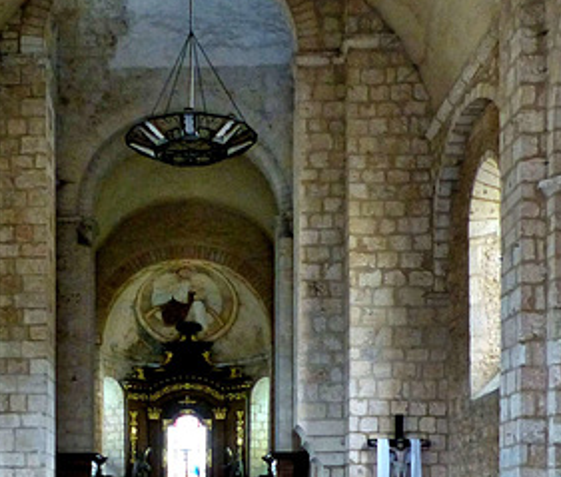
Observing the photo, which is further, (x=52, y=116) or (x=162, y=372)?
(x=162, y=372)

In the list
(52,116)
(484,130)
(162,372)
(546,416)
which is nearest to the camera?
(546,416)

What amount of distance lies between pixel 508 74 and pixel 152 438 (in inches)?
811

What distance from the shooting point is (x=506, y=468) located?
46.0ft

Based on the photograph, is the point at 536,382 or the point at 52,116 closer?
the point at 536,382

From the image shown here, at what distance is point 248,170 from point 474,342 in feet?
33.1

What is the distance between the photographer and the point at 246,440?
33.4 m

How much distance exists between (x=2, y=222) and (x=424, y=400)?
5.68 meters

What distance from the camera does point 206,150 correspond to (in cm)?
1756

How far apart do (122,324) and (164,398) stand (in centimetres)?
180

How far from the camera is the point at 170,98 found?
2358 centimetres

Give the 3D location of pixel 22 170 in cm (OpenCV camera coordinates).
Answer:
(-326, -86, 1981)

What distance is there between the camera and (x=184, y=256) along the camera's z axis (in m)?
30.1

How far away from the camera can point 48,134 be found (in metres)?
20.3

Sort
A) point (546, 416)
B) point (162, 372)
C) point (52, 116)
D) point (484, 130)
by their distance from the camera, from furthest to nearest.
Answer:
point (162, 372) → point (52, 116) → point (484, 130) → point (546, 416)

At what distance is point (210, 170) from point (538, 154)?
14.9 m

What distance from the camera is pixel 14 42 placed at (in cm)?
1972

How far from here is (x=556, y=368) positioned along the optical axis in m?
13.2

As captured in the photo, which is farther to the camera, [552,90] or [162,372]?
[162,372]

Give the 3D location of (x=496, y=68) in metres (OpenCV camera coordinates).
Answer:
(2.09, -1.65, 15.48)

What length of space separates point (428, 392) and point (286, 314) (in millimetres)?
6056

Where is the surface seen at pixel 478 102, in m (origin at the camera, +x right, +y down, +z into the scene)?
(2.08, -1.44, 16.80)

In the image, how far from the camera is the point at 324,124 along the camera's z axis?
785 inches
